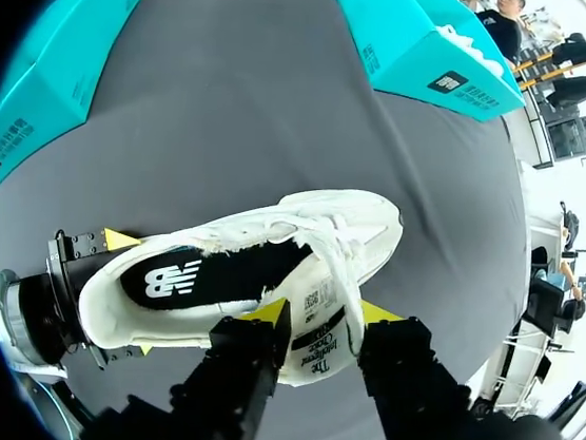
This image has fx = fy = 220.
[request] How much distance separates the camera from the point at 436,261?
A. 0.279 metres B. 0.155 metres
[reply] A
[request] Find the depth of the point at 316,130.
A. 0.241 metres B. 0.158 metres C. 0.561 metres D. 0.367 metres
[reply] A
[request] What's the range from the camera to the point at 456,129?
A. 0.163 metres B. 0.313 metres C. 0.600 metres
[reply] B
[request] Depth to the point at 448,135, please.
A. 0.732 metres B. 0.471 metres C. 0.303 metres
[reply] C
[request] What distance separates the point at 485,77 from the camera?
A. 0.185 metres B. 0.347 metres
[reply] A
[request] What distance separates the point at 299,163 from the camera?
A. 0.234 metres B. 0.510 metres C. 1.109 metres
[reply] A
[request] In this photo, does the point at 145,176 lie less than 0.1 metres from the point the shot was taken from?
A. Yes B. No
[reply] B
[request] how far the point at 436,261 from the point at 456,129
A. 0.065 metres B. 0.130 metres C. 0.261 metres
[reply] C
